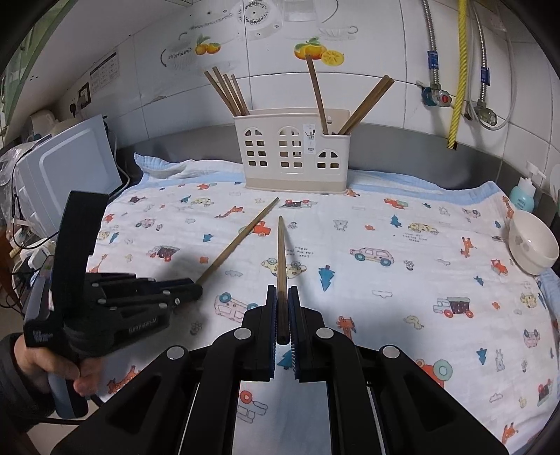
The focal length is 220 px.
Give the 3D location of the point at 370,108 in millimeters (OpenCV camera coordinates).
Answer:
(127, -180, 241)

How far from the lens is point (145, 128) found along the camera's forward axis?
1.560 feet

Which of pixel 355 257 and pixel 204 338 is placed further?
pixel 355 257

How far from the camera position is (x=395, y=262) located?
9.14 inches

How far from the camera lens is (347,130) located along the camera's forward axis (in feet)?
0.958

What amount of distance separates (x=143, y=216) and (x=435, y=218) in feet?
1.757

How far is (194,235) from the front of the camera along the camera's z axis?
0.300 meters

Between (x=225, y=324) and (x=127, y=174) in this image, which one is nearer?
(x=225, y=324)

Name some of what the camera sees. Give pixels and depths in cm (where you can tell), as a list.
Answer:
- cream utensil holder (294, 157): 34.0 cm
- white bowl (531, 245)
- brown chopstick (280, 251)
- white cloth (384, 224): 29.1 cm

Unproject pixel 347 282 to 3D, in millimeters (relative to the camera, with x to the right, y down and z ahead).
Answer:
(72, 47, 217)

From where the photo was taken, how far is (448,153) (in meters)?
0.344

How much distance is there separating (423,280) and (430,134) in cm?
35.0

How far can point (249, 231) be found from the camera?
29.7cm

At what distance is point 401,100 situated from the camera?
1.070ft

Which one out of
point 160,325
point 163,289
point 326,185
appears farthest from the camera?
point 326,185

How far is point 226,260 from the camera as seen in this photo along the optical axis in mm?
257

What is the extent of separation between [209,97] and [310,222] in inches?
15.04

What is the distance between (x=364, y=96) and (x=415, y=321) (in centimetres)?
41.2
